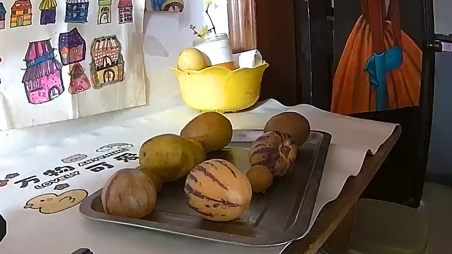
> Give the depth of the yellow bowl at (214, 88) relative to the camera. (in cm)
Roughly 64.4 cm.
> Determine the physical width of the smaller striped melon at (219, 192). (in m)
Roughly 0.053 m.
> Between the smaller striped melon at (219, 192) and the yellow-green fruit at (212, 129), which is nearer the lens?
The smaller striped melon.
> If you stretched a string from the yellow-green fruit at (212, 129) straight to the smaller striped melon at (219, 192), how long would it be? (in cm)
Roughly 19.5 cm.
